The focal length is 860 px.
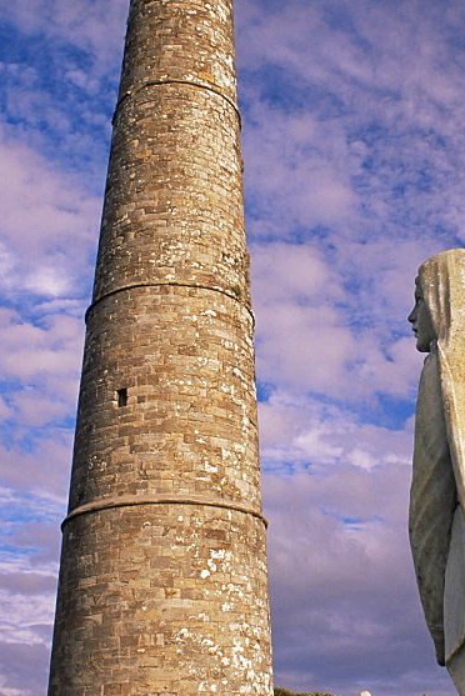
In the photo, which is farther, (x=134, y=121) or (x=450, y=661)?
(x=134, y=121)

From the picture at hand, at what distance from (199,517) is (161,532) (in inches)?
26.2

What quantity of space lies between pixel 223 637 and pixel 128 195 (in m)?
8.47

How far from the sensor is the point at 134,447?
581 inches

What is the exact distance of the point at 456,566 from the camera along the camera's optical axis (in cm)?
311

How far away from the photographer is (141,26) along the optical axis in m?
18.8

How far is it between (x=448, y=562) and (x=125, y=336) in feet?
42.3

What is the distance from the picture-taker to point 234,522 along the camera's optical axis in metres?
14.7

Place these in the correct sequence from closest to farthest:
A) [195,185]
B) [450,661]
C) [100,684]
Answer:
[450,661] < [100,684] < [195,185]

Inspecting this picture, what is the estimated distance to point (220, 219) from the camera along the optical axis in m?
17.0

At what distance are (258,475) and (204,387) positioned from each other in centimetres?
198

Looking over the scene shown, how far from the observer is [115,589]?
13867mm

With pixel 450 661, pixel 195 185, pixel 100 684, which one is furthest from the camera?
pixel 195 185

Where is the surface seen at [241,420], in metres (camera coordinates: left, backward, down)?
(-0.18, -15.65, 1.32)

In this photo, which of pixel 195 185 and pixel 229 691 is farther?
pixel 195 185

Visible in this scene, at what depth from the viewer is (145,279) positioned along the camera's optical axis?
631 inches

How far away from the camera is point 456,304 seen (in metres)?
3.57

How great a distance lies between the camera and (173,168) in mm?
16962

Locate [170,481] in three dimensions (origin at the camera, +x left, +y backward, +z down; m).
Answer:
(1.02, -14.45, 2.22)

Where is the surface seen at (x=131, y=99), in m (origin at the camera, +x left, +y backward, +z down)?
(2.08, -18.03, -5.17)

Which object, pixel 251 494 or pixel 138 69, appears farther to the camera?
pixel 138 69

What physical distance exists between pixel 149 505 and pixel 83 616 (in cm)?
201

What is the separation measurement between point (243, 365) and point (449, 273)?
12.6 m
